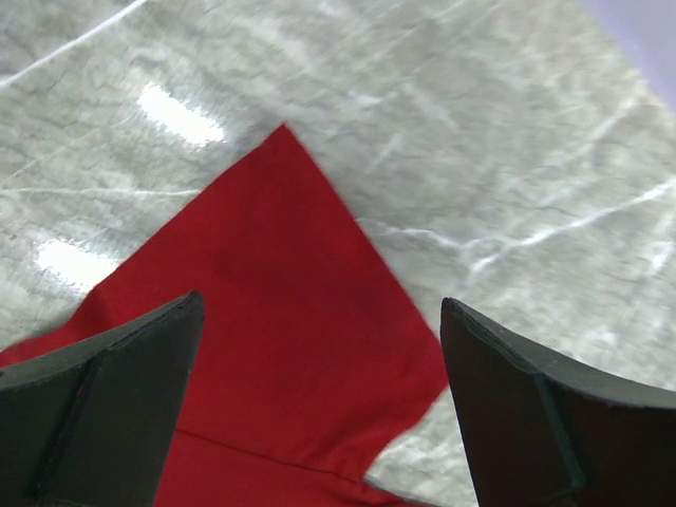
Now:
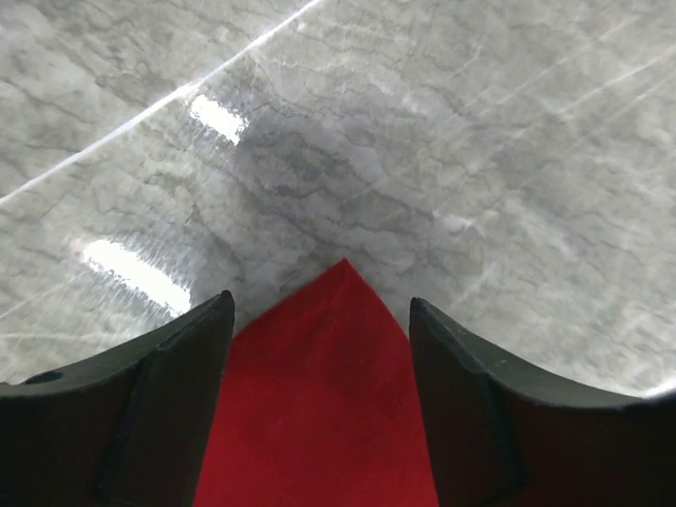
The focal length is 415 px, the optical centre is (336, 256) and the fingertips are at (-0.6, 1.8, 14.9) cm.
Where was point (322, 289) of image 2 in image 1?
[268, 151]
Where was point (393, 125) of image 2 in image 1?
[315, 24]
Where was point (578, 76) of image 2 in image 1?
out of view
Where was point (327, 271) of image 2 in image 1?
[271, 136]
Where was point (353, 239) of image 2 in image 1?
[290, 112]
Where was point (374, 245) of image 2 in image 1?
[306, 117]
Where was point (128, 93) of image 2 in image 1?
out of view
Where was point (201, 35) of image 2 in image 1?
out of view
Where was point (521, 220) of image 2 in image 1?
[415, 100]
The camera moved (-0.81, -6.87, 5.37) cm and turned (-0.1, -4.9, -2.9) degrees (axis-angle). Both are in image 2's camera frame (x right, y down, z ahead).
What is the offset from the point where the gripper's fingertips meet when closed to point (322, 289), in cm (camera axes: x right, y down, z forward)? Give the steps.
Same point in image 1: (268, 151)
Lens distortion: small
Corrected for the turn = (268, 151) rotated by (0.1, 4.9, 2.9) degrees = (309, 149)
Shift in y = 149 - 289 = -140 px
Pixels from centre = 149 - 256 = -107 px
Depth = (focal length * move down - pixels from centre * move ahead) / shift = (415 * (-6.87) - (-107) * 5.37) / (-140) = (-2851.05 - (-574.59)) / (-140) = -2276.46 / (-140) = 16.3 cm
Right of the camera = (x - centre x) * depth / focal length = (322 - 336) * 16.3 / 415 = -0.5 cm
Down from the camera = (y - centre y) * depth / focal length = (289 - 256) * 16.3 / 415 = 1.3 cm
Offset = (right, down, depth) - fingertips = (-0.5, 1.3, 16.3) - (-0.6, 1.8, 14.9) = (0.1, -0.5, 1.4) cm
Between the fingers? maybe
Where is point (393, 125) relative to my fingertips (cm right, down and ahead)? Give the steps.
Same point in image 1: (315, 24)
Lens distortion: small
Corrected for the turn = (315, 24) rotated by (0.1, 4.9, 2.9) degrees = (362, 23)
Shift in y = 23 - 125 = -102 px
Pixels from centre = 23 - 256 = -233 px
Depth = (focal length * move down - pixels from centre * move ahead) / shift = (415 * (-6.87) - (-233) * 5.37) / (-102) = (-2851.05 - (-1251.21)) / (-102) = -1599.84 / (-102) = 15.7 cm
Right of the camera = (x - centre x) * depth / focal length = (393 - 336) * 15.7 / 415 = 2.2 cm
Down from the camera = (y - centre y) * depth / focal length = (125 - 256) * 15.7 / 415 = -5.0 cm
Offset = (right, down, depth) - fingertips = (2.2, -5.0, 15.7) - (-0.6, 1.8, 14.9) = (2.8, -6.8, 0.8) cm
Between the fingers? no
